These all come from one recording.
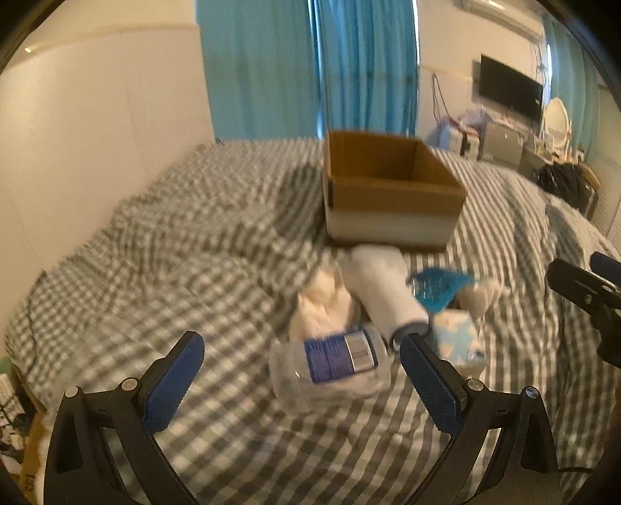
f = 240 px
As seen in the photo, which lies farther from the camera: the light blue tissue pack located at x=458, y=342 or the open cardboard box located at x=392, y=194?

the open cardboard box

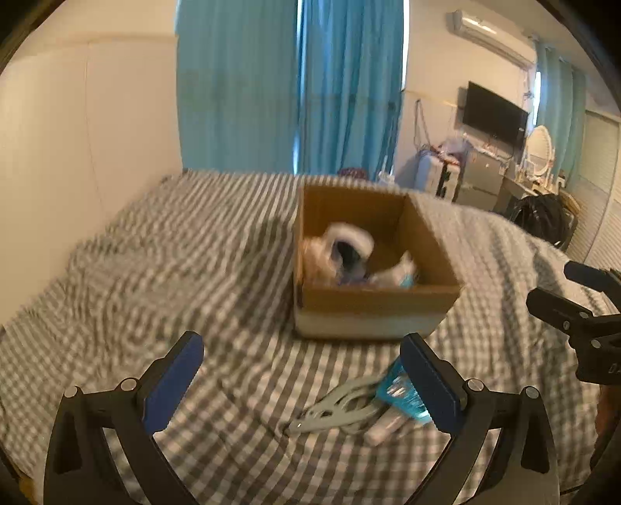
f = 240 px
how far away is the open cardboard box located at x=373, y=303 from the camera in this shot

22 cm

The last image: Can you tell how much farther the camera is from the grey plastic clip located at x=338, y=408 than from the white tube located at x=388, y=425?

3 cm

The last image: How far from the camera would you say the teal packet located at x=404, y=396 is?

21 cm

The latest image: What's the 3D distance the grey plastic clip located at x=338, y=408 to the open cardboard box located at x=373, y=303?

12 cm

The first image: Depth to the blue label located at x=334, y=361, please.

16 cm

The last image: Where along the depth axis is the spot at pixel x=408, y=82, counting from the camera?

145 cm

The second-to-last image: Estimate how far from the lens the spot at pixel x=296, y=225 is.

35 cm

